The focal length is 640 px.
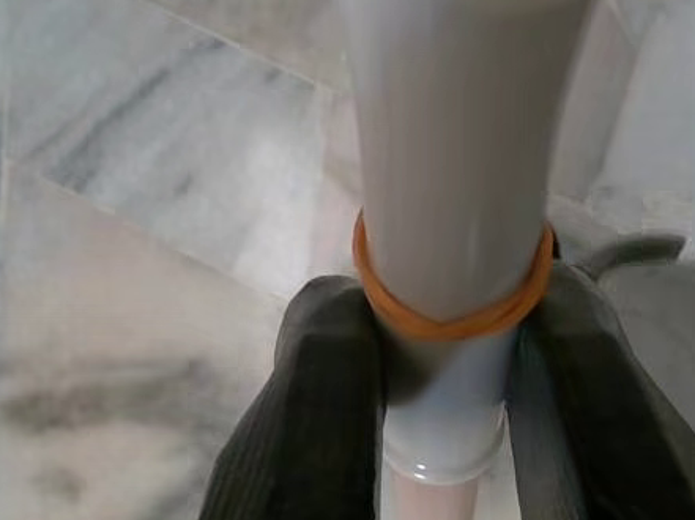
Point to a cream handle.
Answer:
[451,126]

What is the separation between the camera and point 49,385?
71.1cm

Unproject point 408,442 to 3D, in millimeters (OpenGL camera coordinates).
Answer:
(10, -29, -101)

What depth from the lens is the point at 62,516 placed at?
0.729 m

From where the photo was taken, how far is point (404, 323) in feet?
0.247

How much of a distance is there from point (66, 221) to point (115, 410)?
20.6 cm

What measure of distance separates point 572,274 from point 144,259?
2.104 ft

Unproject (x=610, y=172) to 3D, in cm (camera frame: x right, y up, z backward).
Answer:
(25.4, 8.5, -60.3)

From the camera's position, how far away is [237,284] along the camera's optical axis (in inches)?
26.27

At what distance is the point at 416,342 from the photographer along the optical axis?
0.253 feet

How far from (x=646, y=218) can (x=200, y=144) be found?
0.446 m

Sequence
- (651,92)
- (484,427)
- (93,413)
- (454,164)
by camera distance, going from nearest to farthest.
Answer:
(454,164) < (484,427) < (651,92) < (93,413)

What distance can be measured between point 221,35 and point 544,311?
626mm

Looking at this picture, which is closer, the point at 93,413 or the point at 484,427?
the point at 484,427

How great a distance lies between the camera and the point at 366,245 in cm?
7.5

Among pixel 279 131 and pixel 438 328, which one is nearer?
pixel 438 328

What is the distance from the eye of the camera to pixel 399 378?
0.279 feet

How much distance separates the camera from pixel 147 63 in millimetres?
654
